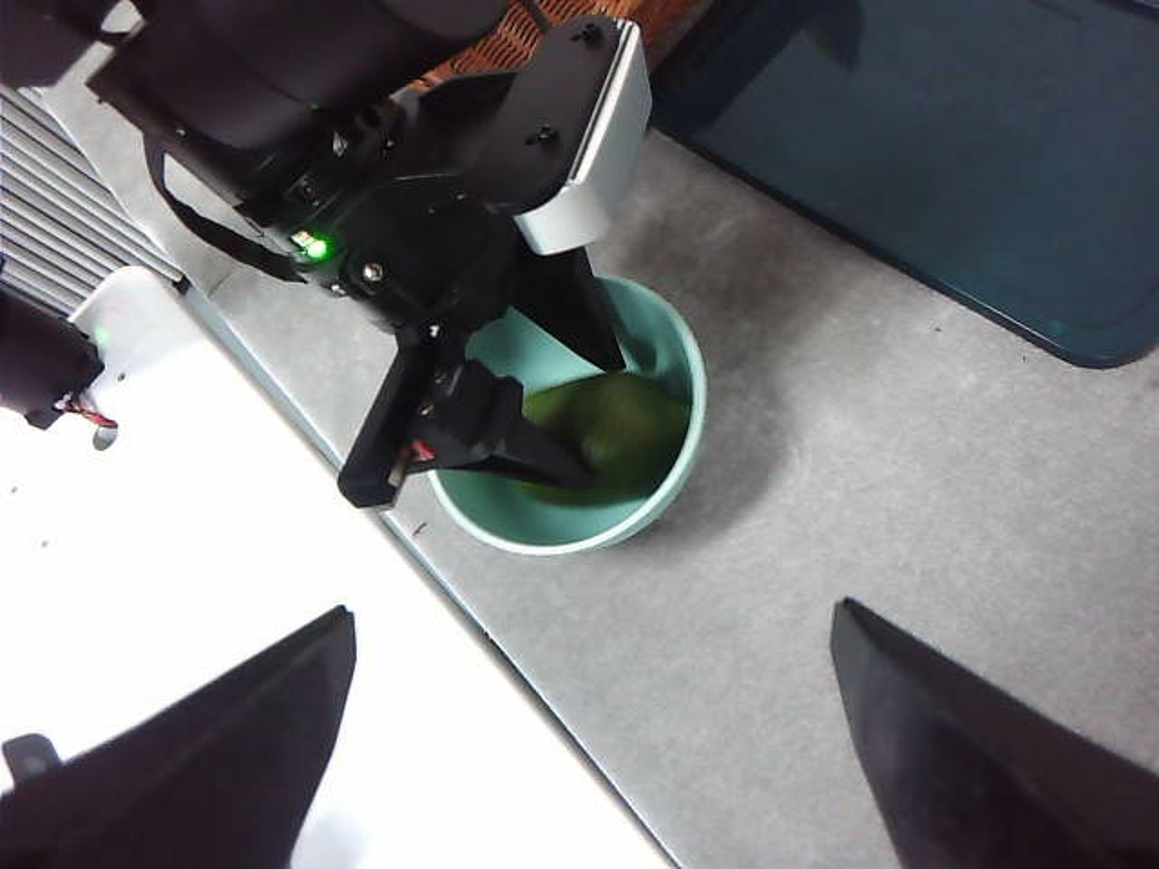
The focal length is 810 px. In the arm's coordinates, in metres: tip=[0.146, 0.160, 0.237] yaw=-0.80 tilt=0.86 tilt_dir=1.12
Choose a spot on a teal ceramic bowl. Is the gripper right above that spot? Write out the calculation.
Teal ceramic bowl: pixel (497, 511)
Where the gripper would land: (800, 731)
Gap right in the image ≈ -0.107 m
Gap up in the image ≈ 0.083 m
Image right, in the arm's axes = (cos(yaw), sin(yaw)) = (cos(-0.80), sin(-0.80)) = (0.697, -0.717)
Image up, in the arm's axes = (-sin(yaw), cos(yaw)) = (0.717, 0.697)
Move = gap right · image right + gap up · image up = -0.107 · (0.697, -0.717) + 0.083 · (0.717, 0.697) = (-0.015, 0.135) m
Goal = tip + move = (0.146, 0.160) + (-0.015, 0.135) = (0.131, 0.295) m
Length of the move = √((-0.015)² + 0.135²) = 0.136 m
Lined up (within 0.02 m)? 0.136 ≥ 0.02, so no
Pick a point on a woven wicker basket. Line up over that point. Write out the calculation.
Woven wicker basket: pixel (509, 46)
Where the gripper would land: (800, 731)
Gap right in the image ≈ -0.122 m
Gap up in the image ≈ 0.365 m
Image right, in the arm's axes = (cos(yaw), sin(yaw)) = (cos(-0.80), sin(-0.80)) = (0.697, -0.717)
Image up, in the arm's axes = (-sin(yaw), cos(yaw)) = (0.717, 0.697)
Move = gap right · image right + gap up · image up = -0.122 · (0.697, -0.717) + 0.365 · (0.717, 0.697) = (0.177, 0.342) m
Goal = tip + move = (0.146, 0.160) + (0.177, 0.342) = (0.323, 0.502) m
Length of the move = √(0.177² + 0.342²) = 0.385 m
Lined up before the move (within 0.02 m)? 0.385 ≥ 0.02, so no
